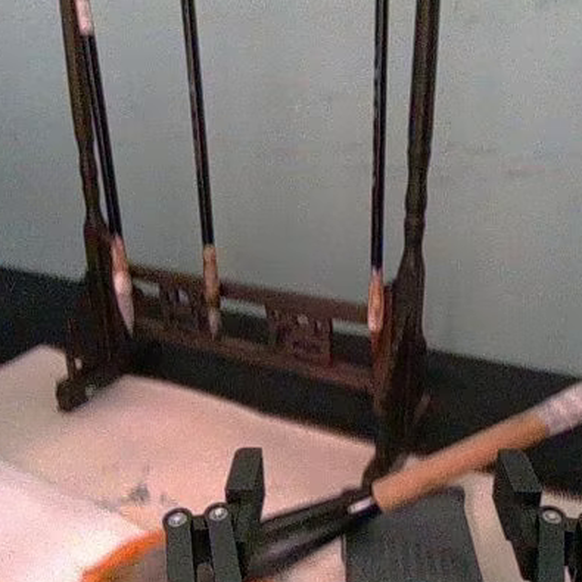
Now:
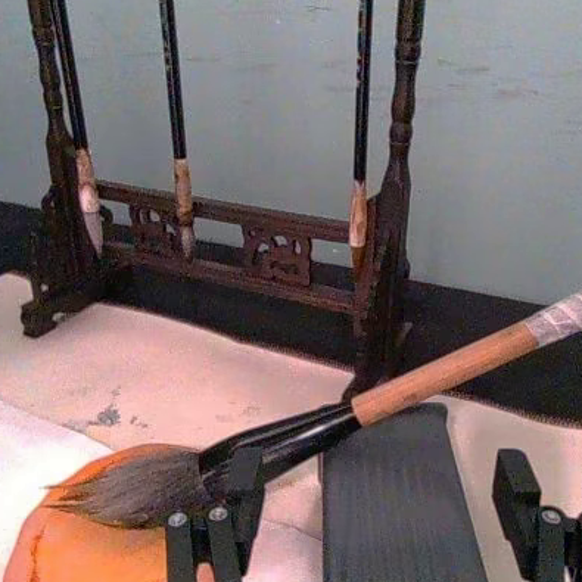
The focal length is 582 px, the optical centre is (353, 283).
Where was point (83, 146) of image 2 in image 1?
[117, 230]
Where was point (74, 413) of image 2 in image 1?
[107, 491]
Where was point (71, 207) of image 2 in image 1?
[105, 289]
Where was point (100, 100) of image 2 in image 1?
[131, 180]
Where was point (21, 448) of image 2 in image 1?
[57, 527]
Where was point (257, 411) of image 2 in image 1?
[280, 490]
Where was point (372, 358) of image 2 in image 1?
[391, 437]
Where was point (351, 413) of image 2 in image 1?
[373, 499]
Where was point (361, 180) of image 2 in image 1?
[378, 266]
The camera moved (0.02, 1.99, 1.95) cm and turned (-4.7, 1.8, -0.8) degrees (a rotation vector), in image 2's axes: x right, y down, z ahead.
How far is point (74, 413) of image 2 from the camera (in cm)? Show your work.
Match in image 1: (107, 491)
Lens distortion: small
Corrected for the turn = (107, 491) rotated by (4.7, -1.8, 0.8) degrees = (89, 438)
Shift in y = 438 - 413 = 25 px
Pixels from centre = 438 - 283 = 155 px
Depth = (focal length · move down - pixels from centre · move ahead) / shift = (582 · 1.99 - 155 · 1.95) / 25 = (1158.18 - 302.25) / 25 = 855.93 / 25 = 34.2 cm
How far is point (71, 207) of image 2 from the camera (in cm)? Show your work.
Match in image 1: (105, 289)
Lens distortion: small
Corrected for the turn = (105, 289) rotated by (4.7, -1.8, 0.8) degrees = (83, 237)
Shift in y = 237 - 207 = 30 px
Pixels from centre = 237 - 283 = -46 px
Depth = (focal length · move down - pixels from centre · move ahead) / shift = (582 · 1.99 - (-46) · 1.95) / 30 = (1158.18 - (-89.7)) / 30 = 1247.88 / 30 = 41.6 cm
